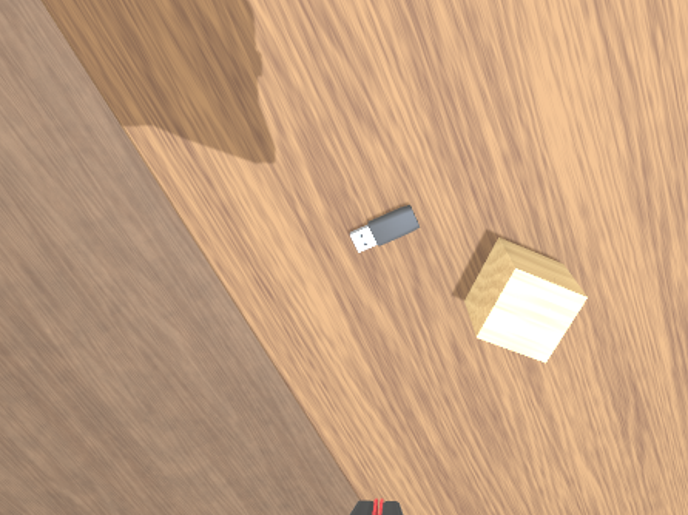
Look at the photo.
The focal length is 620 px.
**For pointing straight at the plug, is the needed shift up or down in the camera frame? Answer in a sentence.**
As shown by the wrist cam, the gripper reaches the plug in aim by moving up.

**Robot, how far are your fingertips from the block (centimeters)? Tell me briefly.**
Distance from the fingertips to the block: 20.6 centimeters.

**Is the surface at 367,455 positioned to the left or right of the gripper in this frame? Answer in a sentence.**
Relative to the end effector, the surface at 367,455 falls on the left.

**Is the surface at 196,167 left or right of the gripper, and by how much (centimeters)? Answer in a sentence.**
The left/right displacement of the surface at 196,167 relative to the tool tip is 11.3 centimeters to the left.

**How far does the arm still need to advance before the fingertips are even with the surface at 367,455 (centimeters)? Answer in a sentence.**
The approach depth from the fingertips to the surface at 367,455 is about 25.6 centimeters.

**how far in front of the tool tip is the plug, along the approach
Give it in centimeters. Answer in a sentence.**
The gripper's remaining advance to be level with the plug is 22.0 centimeters.

